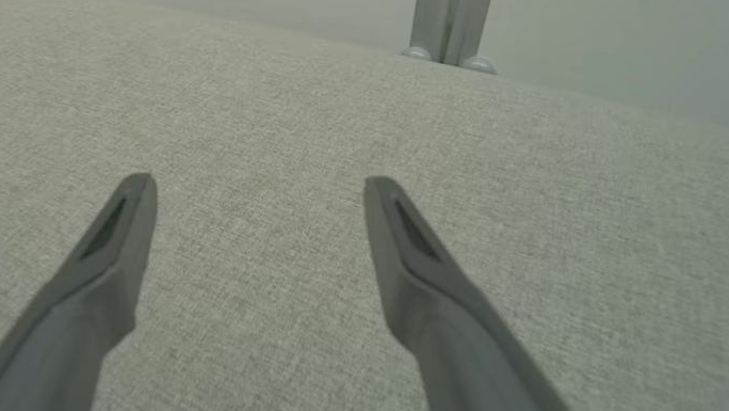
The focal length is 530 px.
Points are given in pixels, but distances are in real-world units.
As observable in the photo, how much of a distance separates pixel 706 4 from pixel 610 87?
0.108m

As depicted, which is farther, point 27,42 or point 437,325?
point 27,42

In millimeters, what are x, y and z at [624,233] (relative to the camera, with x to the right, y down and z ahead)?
(93, 9, 220)

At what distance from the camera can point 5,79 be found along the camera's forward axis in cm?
25.7

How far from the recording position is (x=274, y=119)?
25.2 cm

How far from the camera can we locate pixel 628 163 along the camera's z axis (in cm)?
25.9

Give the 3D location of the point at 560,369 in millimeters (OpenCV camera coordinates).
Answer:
(54, 46, 172)

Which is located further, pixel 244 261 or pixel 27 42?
pixel 27 42

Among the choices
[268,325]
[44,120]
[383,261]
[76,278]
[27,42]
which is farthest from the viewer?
[27,42]

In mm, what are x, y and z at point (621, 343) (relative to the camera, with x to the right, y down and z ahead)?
(75, 40, 182)

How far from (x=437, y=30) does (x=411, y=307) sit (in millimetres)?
575

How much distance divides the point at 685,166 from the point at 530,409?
23.2 cm

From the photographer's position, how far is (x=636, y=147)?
27.2cm

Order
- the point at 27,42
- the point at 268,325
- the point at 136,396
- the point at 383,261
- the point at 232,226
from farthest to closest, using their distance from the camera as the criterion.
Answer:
the point at 27,42 → the point at 232,226 → the point at 268,325 → the point at 136,396 → the point at 383,261

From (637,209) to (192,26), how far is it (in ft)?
0.915

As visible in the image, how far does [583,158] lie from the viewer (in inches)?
10.12

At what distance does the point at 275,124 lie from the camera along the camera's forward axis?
249 mm

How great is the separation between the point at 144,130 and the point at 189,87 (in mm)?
46

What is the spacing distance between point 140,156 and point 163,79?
74 millimetres

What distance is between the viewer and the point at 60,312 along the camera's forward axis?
0.069 meters

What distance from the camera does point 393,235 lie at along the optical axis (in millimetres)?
93

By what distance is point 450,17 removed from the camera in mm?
607

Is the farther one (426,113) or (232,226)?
(426,113)
